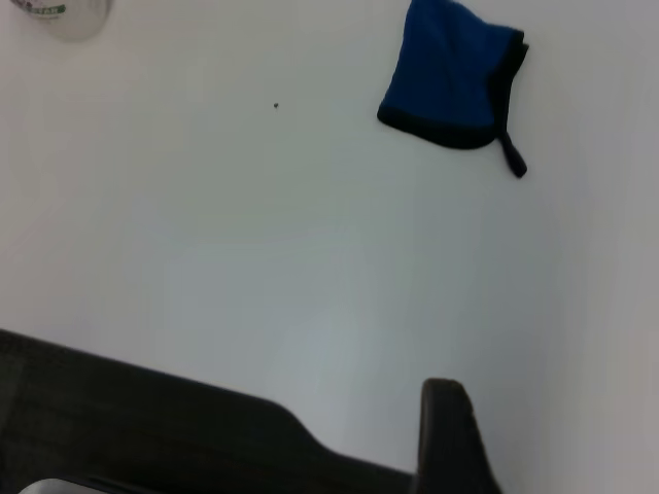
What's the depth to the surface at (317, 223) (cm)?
The surface at (317, 223) sits about 51 centimetres away.
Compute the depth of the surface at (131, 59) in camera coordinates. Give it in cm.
Approximately 54 centimetres.
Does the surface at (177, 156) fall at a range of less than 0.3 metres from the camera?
No
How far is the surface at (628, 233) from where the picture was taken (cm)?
Around 50 centimetres.
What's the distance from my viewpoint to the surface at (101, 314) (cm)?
It's about 50 centimetres away.
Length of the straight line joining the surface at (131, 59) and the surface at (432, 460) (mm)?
About 522 millimetres, straight-line.
